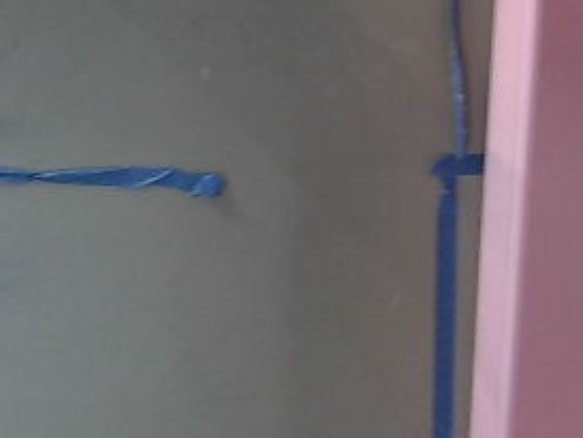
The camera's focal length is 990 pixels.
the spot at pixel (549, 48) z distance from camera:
0.432 metres
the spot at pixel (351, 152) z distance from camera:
0.445 metres
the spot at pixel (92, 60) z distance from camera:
0.435 metres
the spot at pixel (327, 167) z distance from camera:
0.446 metres
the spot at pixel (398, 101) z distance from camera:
0.439 metres
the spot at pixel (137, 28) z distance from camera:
0.432 metres
